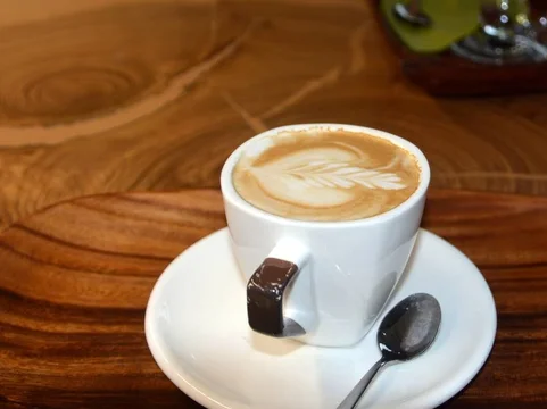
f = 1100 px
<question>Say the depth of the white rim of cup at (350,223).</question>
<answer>approx. 0.448 m</answer>
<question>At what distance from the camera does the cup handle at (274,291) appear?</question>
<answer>approx. 0.425 m</answer>
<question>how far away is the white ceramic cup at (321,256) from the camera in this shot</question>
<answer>approx. 0.451 m</answer>
